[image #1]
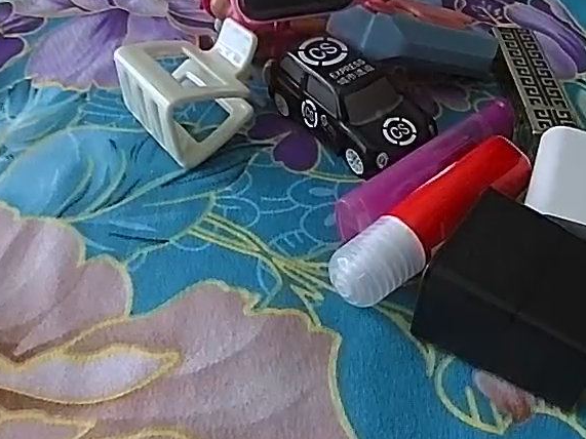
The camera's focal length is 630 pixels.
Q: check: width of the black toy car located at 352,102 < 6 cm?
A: yes
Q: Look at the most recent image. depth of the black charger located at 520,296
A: 15.0 cm
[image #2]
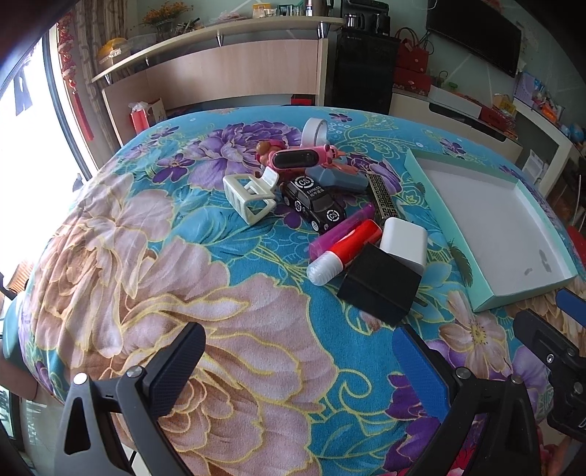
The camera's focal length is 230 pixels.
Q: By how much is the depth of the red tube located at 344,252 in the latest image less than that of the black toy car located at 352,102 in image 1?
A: 4.2 cm
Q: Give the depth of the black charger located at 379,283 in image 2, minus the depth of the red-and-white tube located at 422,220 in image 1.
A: -3.5 cm
